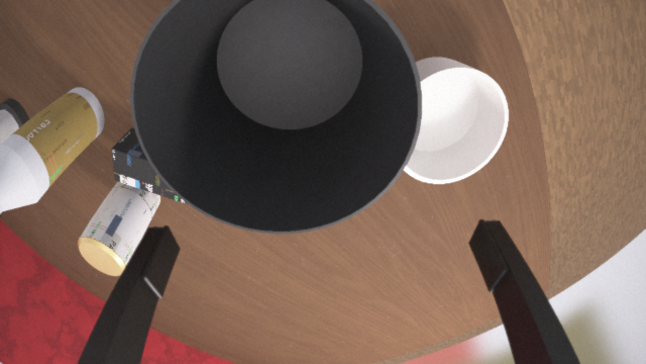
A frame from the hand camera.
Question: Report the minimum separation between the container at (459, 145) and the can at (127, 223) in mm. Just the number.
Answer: 285

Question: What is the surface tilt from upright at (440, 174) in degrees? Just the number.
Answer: 4

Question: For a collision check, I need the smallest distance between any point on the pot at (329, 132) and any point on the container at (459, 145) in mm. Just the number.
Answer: 22

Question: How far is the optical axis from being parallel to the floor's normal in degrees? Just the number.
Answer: 38

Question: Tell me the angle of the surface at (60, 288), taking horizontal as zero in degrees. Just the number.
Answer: 90

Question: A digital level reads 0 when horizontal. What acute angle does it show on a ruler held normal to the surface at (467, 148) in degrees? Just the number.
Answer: 5

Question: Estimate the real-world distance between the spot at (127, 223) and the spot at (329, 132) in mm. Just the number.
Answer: 239

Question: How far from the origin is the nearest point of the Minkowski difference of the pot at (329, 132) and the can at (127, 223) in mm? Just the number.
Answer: 150

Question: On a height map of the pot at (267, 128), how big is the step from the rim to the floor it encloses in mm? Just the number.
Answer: 126

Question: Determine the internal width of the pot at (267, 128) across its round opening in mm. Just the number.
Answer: 153

